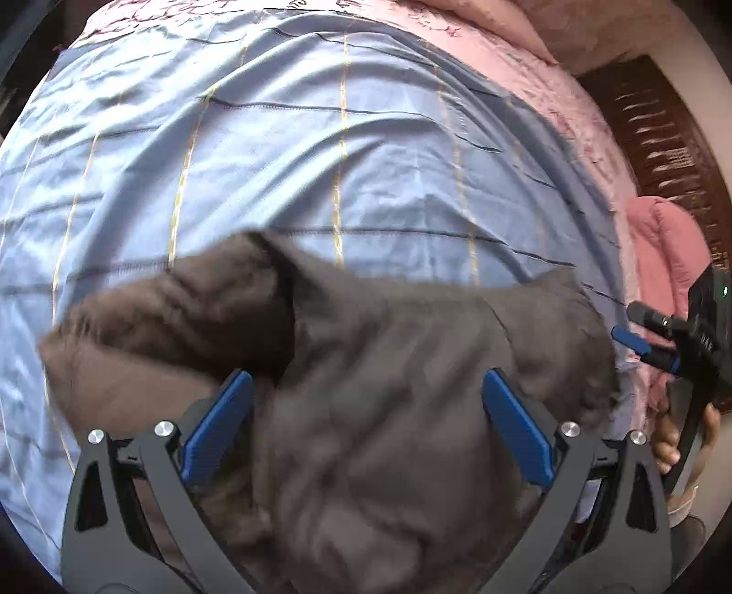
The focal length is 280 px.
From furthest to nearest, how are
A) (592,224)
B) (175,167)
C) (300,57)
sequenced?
(592,224) → (300,57) → (175,167)

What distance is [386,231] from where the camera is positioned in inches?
9.91

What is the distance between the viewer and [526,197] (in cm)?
36.1

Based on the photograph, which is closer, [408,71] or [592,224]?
[408,71]

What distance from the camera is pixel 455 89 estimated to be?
1.169 ft

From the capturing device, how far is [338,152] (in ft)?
0.826

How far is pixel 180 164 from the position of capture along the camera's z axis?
195mm

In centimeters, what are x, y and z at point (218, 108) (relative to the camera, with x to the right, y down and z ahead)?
(-15.0, -18.8, 21.4)

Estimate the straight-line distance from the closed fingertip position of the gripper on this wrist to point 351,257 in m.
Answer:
0.119

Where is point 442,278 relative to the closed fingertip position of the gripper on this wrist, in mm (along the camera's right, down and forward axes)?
(73, -48, 126)

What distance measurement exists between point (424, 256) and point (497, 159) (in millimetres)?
236

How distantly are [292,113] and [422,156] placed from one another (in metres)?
0.153

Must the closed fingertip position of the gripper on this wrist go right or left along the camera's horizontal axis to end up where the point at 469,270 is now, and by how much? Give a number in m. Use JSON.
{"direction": "right", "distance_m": 0.105}

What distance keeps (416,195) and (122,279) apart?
28.7cm

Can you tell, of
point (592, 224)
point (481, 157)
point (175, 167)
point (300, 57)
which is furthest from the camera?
point (592, 224)

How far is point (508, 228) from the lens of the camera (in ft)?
1.073

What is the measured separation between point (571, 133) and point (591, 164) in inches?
3.90

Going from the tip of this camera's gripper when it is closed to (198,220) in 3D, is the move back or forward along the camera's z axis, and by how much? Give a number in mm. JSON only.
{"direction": "forward", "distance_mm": 64}

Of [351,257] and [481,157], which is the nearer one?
[351,257]

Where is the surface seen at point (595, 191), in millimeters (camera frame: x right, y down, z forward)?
(564, -247, 481)

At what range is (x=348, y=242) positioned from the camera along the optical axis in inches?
9.20

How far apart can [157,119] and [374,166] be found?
0.237 meters

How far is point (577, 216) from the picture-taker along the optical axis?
1.374 feet

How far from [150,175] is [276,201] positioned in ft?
0.421

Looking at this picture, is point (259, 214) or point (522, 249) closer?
point (259, 214)

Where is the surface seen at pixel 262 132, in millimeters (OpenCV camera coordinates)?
(-99, -156, 228)

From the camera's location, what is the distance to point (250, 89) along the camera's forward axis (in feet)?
0.748
